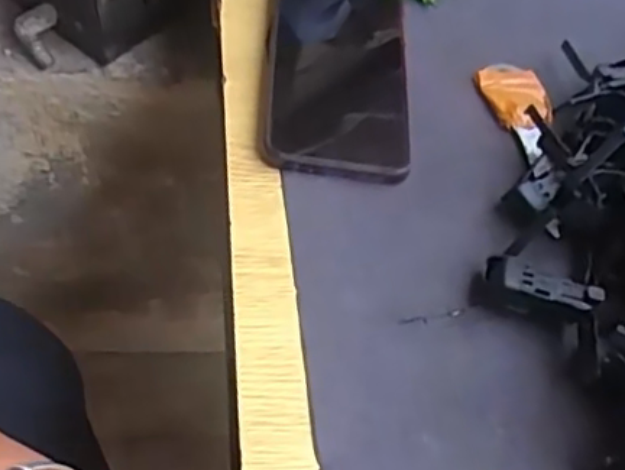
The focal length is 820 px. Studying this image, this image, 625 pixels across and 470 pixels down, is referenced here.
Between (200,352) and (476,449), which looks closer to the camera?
(476,449)

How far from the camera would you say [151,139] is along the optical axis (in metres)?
0.626

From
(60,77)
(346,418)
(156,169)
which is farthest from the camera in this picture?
(156,169)

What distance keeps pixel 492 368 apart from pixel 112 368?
617mm

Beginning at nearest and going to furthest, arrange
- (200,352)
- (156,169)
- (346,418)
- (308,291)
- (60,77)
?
(346,418) → (308,291) → (60,77) → (156,169) → (200,352)

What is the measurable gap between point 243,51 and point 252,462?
0.809ft

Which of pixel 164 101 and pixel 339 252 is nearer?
pixel 339 252

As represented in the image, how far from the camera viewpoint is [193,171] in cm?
66.1

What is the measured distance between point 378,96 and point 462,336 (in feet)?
1.509

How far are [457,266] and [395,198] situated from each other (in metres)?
0.049

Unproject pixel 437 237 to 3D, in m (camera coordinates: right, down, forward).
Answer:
(0.062, 0.002, 0.414)

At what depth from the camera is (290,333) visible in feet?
1.204

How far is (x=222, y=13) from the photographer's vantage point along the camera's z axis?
1.599 feet

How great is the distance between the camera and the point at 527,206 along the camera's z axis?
16.63 inches

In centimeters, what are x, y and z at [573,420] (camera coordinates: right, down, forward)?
(11.6, 8.3, 36.9)

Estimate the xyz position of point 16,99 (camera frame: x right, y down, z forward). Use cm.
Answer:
(-21.4, -9.8, 58.3)

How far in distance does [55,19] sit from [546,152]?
349 millimetres

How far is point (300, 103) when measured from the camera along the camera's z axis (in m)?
0.839

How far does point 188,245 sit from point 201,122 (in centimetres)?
16.6

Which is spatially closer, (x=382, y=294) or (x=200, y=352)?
(x=382, y=294)

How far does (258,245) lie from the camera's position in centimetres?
39.2

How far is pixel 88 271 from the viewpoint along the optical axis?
76.3 cm

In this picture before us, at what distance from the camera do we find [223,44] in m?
0.478
